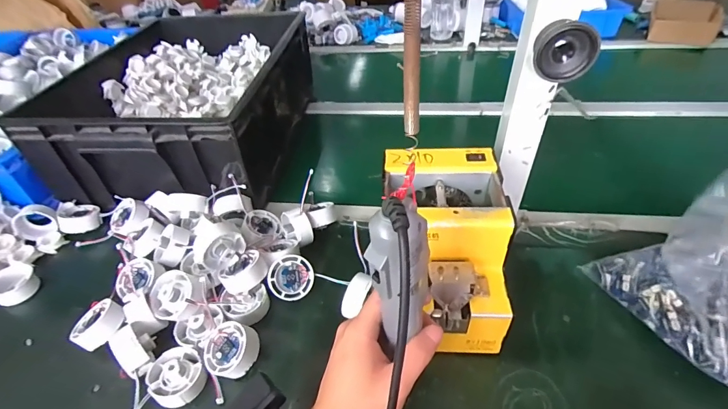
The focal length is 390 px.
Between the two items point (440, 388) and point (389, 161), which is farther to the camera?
point (389, 161)

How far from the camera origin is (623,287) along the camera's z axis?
1.434ft

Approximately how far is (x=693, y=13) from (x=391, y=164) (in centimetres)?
109.0

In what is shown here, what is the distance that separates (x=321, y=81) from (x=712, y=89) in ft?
3.443

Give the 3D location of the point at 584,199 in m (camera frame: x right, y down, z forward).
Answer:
(0.396, -0.009, 0.704)

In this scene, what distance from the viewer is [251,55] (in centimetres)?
83.3

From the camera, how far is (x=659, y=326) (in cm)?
40.7

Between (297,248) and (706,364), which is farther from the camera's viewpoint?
(297,248)

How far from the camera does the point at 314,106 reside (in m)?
0.871

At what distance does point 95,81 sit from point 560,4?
71.7 cm

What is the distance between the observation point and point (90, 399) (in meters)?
0.408

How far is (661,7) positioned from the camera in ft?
3.403

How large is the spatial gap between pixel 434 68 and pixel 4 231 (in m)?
1.083

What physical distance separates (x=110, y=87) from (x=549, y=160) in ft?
2.591

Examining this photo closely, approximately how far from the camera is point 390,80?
3.959 ft

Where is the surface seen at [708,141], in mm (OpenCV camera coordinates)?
(535, -98, 613)

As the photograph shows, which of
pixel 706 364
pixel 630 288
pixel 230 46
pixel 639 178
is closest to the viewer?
pixel 706 364

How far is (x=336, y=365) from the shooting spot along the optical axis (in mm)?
306

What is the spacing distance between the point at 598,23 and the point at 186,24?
3.326ft

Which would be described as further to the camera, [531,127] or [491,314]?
[531,127]

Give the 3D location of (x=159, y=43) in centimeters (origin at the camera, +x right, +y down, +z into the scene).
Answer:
(-42.5, -33.5, 80.5)

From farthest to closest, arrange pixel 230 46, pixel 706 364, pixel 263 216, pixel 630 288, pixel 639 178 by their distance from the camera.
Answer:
pixel 230 46 → pixel 639 178 → pixel 263 216 → pixel 630 288 → pixel 706 364

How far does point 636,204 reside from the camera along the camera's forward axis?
677 millimetres
